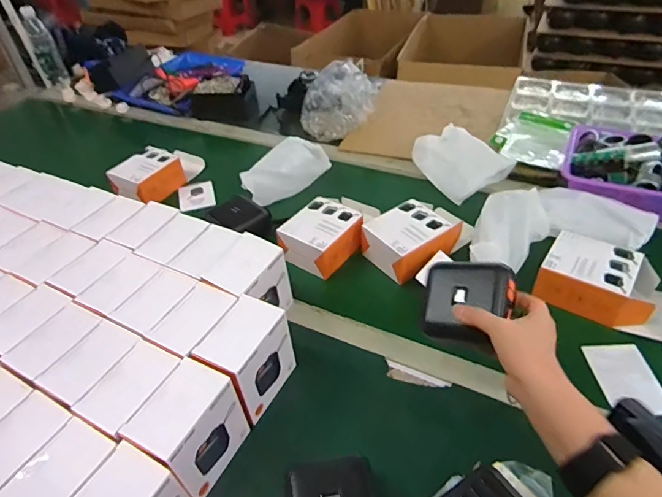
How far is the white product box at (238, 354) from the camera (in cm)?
54.4
